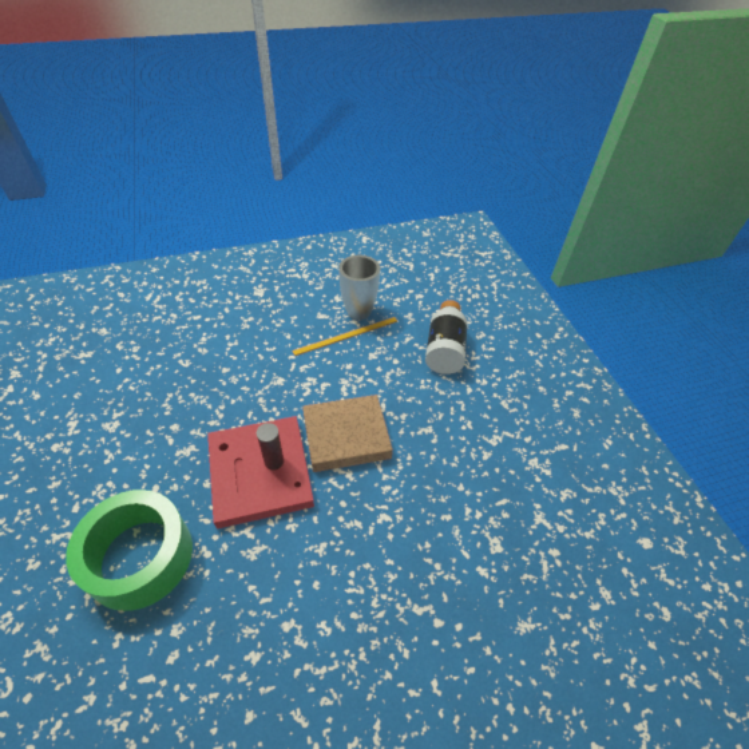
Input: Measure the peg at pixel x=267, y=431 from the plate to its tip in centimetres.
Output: 6.2 cm
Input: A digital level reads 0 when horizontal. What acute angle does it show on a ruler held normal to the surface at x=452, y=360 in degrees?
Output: 0 degrees
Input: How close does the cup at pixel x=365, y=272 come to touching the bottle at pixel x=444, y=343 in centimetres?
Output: 8.7 cm
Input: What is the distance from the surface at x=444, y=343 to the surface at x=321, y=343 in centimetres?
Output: 18.0 cm
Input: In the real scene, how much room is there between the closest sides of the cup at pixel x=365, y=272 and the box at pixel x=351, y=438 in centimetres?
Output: 15.1 cm
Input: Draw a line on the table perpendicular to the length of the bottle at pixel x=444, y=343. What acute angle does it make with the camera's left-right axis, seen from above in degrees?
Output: 7 degrees
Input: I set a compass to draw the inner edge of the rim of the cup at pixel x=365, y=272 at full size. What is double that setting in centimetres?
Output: 4.9 cm
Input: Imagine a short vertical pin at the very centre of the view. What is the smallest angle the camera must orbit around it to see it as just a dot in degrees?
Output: 40 degrees
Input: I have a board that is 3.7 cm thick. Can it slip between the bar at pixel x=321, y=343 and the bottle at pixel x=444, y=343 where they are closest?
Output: yes
